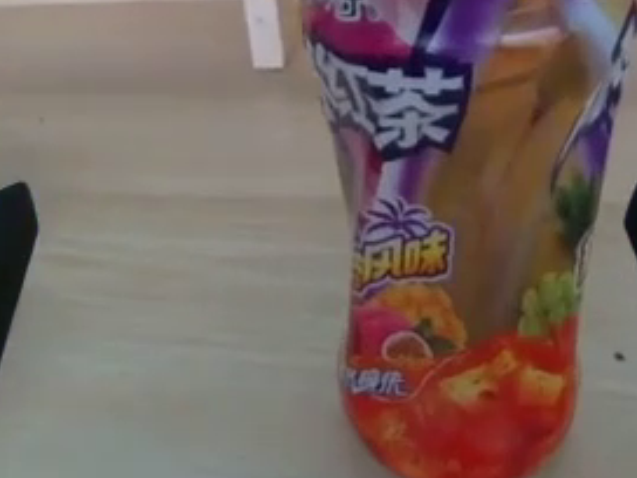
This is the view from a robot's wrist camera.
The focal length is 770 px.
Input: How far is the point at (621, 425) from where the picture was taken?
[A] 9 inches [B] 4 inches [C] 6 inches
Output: A
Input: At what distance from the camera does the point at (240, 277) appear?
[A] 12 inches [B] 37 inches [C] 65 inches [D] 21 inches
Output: A
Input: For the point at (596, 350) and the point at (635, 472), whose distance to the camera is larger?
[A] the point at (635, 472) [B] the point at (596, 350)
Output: B
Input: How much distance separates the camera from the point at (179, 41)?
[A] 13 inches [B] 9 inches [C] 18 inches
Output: C
